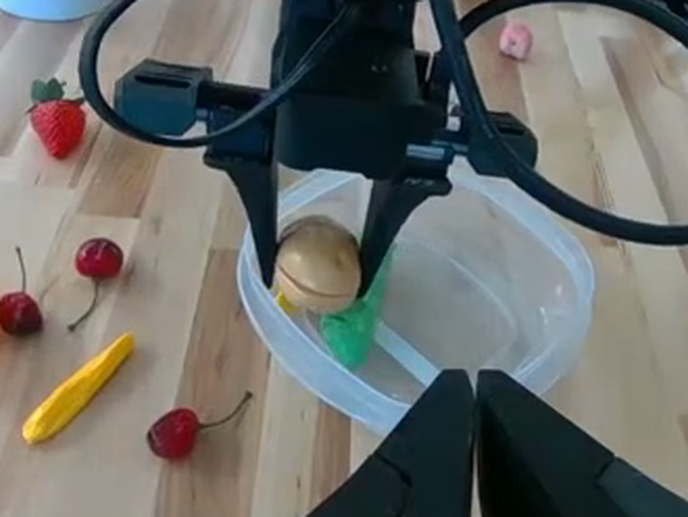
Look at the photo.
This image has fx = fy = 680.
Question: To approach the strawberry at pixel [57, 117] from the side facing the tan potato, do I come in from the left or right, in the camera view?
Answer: Right.

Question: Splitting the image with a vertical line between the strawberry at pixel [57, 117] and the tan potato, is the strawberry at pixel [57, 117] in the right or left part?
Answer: Left.

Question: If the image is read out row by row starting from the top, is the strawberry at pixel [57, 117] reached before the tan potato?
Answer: Yes.

